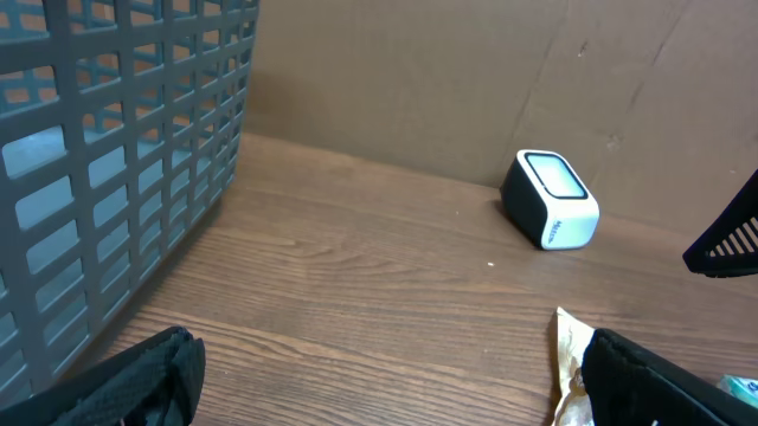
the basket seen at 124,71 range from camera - 7.0 inches
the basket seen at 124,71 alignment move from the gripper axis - 4.7 inches left, 2.1 inches up
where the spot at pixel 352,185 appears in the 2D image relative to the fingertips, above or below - above
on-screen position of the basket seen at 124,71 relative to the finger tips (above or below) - above
